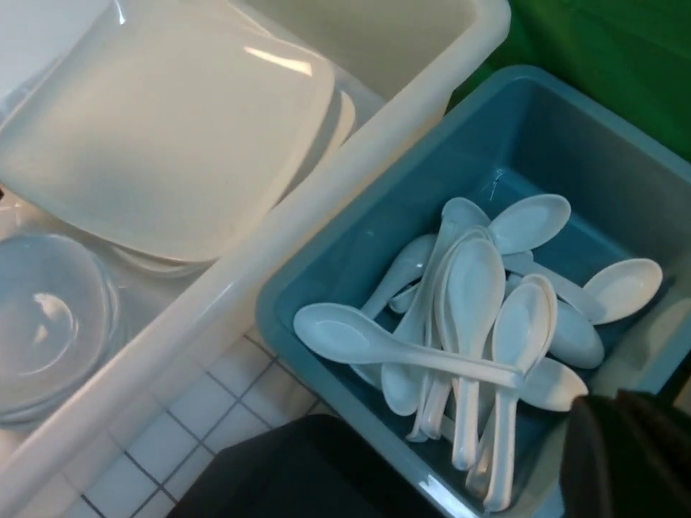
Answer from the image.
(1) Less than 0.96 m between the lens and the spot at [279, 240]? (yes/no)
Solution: Yes.
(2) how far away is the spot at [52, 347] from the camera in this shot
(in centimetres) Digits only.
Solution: 46.7
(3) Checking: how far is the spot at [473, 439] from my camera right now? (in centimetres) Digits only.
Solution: 41.2
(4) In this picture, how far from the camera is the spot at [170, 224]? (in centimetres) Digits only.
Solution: 52.8
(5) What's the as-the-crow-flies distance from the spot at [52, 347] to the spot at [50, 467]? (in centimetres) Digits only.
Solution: 14.6
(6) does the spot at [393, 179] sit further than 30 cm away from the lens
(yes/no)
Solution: Yes.
